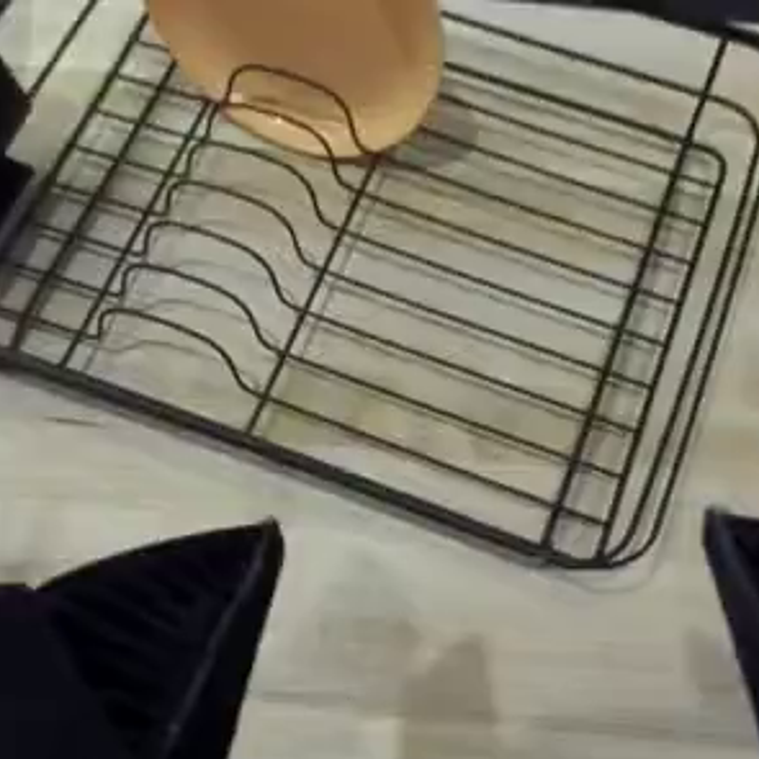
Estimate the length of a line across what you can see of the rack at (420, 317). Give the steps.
Actual size: about 40.4 cm
Edges: (84, 110), (724, 323)
Size in pixels = sqrt((724 - 84)^2 + (323 - 110)^2) = 675 px
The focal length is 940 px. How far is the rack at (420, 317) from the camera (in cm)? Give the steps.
Distance = focal length * actual size / size in pixels = 940 * 40.4 / 675 = 56.3 cm
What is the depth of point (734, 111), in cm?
58.8
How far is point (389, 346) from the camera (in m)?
0.53
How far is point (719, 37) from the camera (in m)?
0.59
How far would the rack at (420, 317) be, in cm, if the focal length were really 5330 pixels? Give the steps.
Distance = focal length * actual size / size in pixels = 5330 * 40.4 / 675 = 319.0 cm
